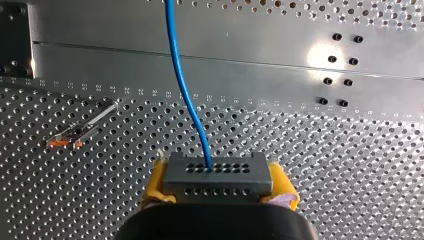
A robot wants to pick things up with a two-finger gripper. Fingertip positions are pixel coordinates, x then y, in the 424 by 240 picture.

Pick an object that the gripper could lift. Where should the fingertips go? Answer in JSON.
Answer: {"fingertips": [[45, 120], [104, 149]]}

